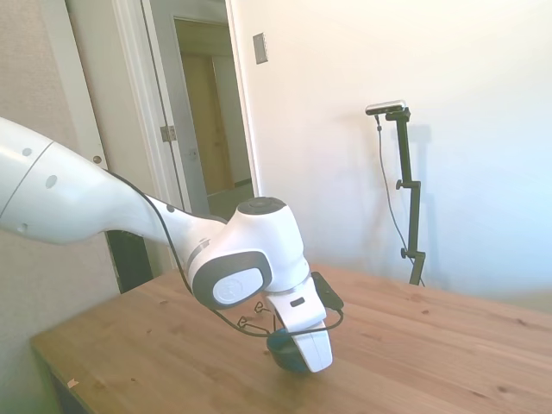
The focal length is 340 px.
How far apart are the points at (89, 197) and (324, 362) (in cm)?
38.6
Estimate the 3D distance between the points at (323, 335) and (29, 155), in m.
0.420
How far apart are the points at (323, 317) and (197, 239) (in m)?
0.220
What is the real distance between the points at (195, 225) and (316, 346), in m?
0.261
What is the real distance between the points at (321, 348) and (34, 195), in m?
0.404
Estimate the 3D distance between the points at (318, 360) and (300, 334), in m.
0.049
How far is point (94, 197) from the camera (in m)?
0.378
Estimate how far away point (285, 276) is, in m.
0.498
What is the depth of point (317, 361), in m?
0.491
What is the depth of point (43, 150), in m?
0.352
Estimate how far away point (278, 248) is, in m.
0.476
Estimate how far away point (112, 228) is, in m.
0.463
